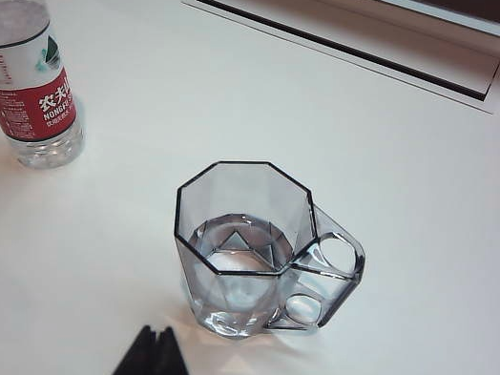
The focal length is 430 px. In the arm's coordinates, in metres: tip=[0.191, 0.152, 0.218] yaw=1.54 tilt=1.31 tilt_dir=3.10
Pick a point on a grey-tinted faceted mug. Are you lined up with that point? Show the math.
Grey-tinted faceted mug: at (253, 244)
Where the gripper would land if lowered vertically: below the image
Offset right in the image ≈ 0.050 m
Offset up in the image ≈ 0.141 m
Image right, in the arm's axes = (cos(yaw), sin(yaw)) = (cos(1.54), sin(1.54)) = (0.031, 1.000)
Image up, in the arm's axes = (-sin(yaw), cos(yaw)) = (-1.000, 0.031)
Move = offset right × image right + offset up × image up = 0.050 × (0.031, 1.000) + 0.141 × (-1.000, 0.031) = (-0.139, 0.054) m
Goal = tip + move = (0.191, 0.152) + (-0.139, 0.054) = (0.052, 0.206) m
Length of the move = √((-0.139)² + 0.054²) = 0.149 m
Lined up (within 0.02 m)? 0.149 ≥ 0.02, so no
